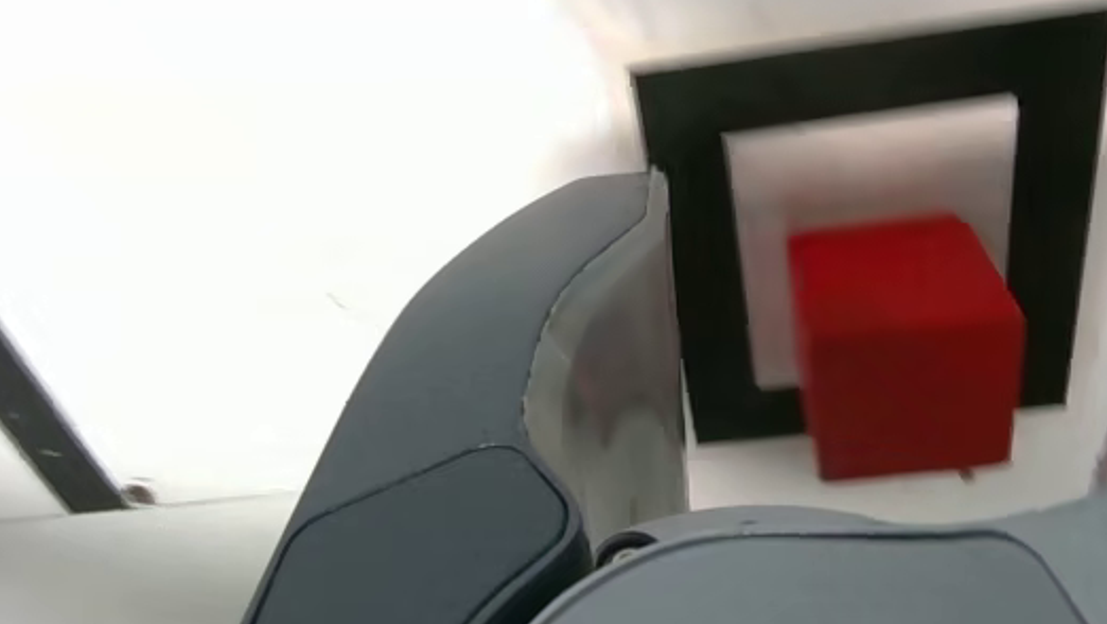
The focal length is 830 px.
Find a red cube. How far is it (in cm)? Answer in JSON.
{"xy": [902, 344], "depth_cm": 15.8}
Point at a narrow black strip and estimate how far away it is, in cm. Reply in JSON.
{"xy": [32, 427], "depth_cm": 22.5}
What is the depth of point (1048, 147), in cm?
17.7
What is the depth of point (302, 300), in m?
0.201
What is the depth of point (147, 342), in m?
0.209
